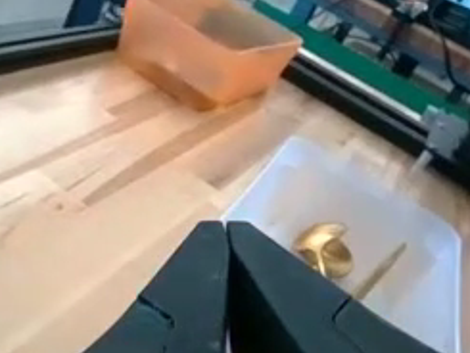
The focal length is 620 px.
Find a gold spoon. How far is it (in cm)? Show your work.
Pixel: (317, 244)
Edge pixels: (309, 228), (349, 269)
Size in pixels = sqrt((349 - 309)^2 + (269 - 228)^2) = 57 px
True size ≈ 3.7 cm
Distance = focal length * true size / size in pixels = 620 * 3.7 / 57 = 40.2 cm
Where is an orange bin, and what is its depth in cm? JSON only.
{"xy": [202, 45], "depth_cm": 54.8}
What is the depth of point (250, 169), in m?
0.517
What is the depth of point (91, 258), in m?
0.340
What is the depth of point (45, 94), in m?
0.479
